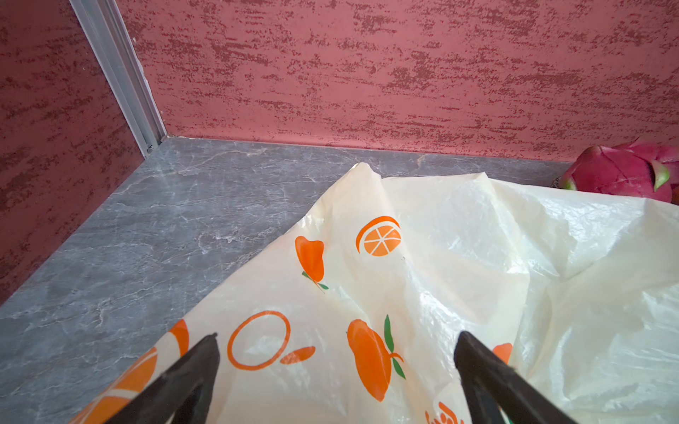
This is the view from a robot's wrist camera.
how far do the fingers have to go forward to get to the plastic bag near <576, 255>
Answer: 9.5 cm
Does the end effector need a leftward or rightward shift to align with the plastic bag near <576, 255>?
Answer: right
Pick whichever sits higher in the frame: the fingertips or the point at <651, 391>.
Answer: the fingertips
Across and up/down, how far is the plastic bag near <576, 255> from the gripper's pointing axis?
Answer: right: 19.6 cm, down: 3.0 cm
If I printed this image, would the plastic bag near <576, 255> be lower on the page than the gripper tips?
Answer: no
